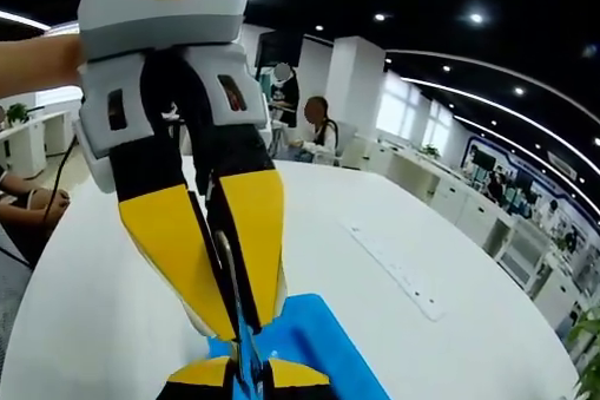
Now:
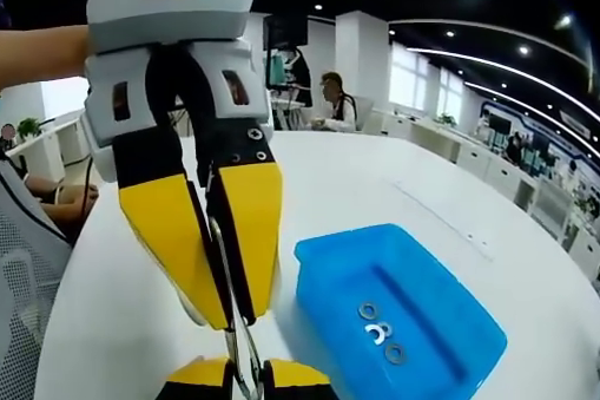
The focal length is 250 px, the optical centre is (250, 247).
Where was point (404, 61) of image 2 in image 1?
[396, 90]
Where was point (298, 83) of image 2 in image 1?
[286, 101]
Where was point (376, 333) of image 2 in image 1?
hidden
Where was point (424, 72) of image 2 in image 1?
[415, 102]
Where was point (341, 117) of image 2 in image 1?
[321, 142]
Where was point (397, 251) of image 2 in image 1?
[318, 320]
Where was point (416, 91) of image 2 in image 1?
[404, 120]
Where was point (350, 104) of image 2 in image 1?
[332, 130]
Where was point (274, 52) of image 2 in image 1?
[264, 70]
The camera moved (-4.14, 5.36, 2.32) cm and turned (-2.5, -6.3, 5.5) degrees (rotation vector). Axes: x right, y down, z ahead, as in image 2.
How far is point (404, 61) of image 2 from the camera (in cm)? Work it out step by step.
Same point in image 1: (396, 90)
Lens distortion: too large to triangulate
Estimated depth ≈ 325.7 cm
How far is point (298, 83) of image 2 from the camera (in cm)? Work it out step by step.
Same point in image 1: (286, 101)
Lens distortion: too large to triangulate
Estimated depth ≈ 165.6 cm
